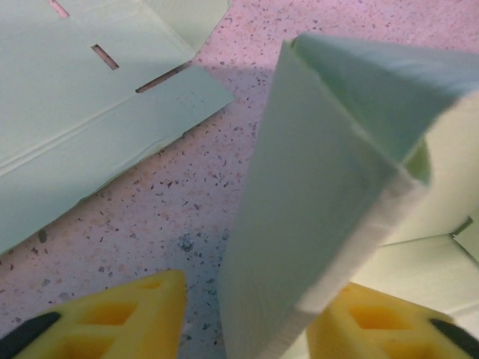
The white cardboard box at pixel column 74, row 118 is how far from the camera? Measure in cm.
around 15.2 cm
